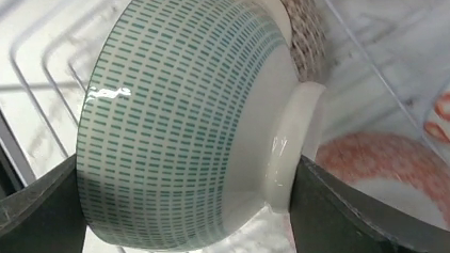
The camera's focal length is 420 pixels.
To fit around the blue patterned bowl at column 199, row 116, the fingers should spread seven centimetres.
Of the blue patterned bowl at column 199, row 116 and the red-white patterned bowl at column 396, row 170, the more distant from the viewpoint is the red-white patterned bowl.
